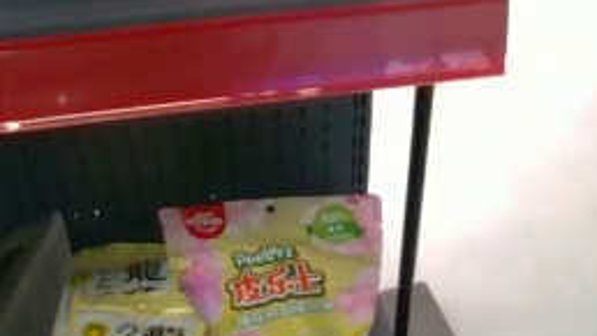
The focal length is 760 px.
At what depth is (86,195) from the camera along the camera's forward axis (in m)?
0.783

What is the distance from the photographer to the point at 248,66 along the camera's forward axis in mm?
368

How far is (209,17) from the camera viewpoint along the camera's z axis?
360 millimetres

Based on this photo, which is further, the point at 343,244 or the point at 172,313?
the point at 172,313

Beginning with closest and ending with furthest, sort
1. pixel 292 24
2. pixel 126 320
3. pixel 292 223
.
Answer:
pixel 292 24 < pixel 292 223 < pixel 126 320

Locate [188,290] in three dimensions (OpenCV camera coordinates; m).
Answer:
(-0.092, 0.103, 0.626)

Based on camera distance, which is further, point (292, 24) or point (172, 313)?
point (172, 313)

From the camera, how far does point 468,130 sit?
78.36 inches

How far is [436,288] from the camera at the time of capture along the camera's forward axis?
5.136 feet

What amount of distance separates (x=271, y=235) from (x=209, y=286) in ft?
0.233

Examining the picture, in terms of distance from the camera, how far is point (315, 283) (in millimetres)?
625

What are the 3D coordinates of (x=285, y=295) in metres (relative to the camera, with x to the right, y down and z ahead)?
(-0.011, 0.107, 0.629)

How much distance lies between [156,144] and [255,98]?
0.410m

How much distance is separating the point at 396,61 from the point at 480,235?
1.375 metres

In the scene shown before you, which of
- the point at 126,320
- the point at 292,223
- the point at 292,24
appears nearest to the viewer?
the point at 292,24

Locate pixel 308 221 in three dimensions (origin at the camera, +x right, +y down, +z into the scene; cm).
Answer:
(0.8, 4.2, 59.6)

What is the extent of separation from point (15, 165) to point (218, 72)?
0.456 meters

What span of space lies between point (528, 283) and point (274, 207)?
3.686 ft

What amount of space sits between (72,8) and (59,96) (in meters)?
0.041

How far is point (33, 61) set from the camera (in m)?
0.348

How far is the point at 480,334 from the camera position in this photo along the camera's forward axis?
4.826ft

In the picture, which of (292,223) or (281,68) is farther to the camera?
(292,223)

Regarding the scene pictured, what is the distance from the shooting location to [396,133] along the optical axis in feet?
6.377
